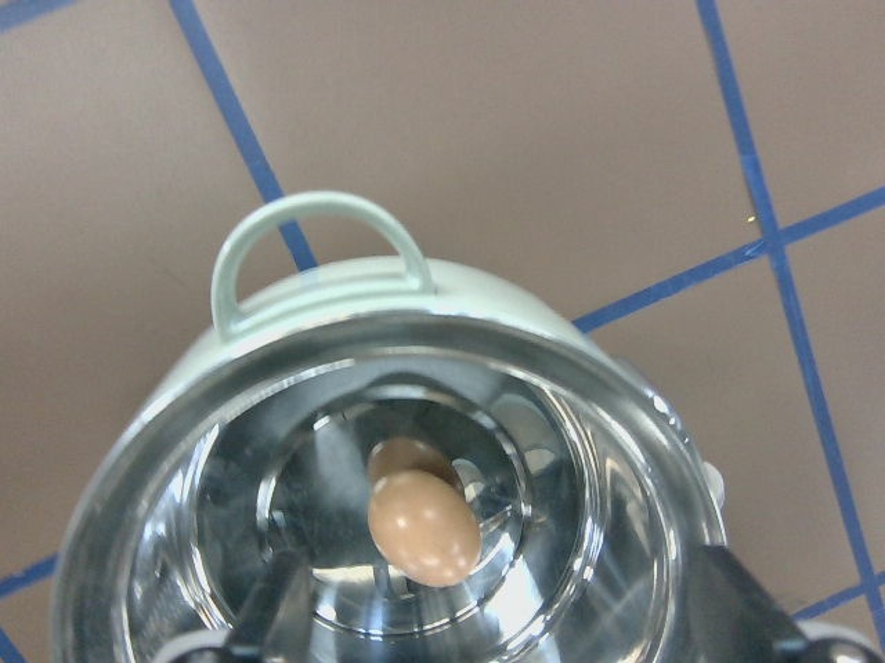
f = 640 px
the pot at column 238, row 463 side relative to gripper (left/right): Left.
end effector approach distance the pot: 129mm.
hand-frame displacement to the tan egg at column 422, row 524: Left: 22mm, down: 32mm, forward: 101mm.
